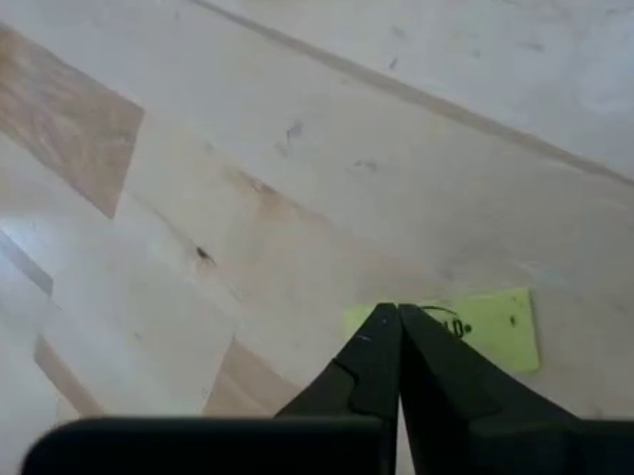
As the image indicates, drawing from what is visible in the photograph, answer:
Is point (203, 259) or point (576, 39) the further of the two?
point (203, 259)

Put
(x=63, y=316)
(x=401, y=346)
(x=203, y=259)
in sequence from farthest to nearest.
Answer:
(x=63, y=316) > (x=203, y=259) > (x=401, y=346)

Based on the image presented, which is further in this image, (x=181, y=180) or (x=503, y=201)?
(x=181, y=180)

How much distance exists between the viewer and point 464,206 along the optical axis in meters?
0.114

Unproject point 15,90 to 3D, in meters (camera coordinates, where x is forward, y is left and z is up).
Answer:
(0.226, 0.140, 0.068)

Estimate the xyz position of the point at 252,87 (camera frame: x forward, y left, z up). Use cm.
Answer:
(14.9, 2.0, 4.7)

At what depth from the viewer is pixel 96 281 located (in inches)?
7.87

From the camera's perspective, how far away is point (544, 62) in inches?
4.03

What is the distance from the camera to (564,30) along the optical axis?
100 mm

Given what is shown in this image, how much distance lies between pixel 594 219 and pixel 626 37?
3.9 centimetres

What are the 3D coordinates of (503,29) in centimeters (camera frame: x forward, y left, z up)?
(10.7, -4.4, 5.0)

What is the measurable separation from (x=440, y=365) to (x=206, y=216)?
0.364 ft

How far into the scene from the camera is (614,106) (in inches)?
3.74

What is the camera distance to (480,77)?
4.35 inches

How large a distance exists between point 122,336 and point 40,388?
0.071m

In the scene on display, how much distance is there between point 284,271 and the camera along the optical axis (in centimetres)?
14.6

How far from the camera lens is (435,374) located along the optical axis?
69 millimetres

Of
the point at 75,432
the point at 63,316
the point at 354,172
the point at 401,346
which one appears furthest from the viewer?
the point at 63,316

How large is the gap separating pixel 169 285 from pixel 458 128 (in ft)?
0.386

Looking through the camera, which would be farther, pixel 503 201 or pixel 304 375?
pixel 304 375

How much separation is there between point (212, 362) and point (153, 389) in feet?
0.117

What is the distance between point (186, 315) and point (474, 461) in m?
0.134

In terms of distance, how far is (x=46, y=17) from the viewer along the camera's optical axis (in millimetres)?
209
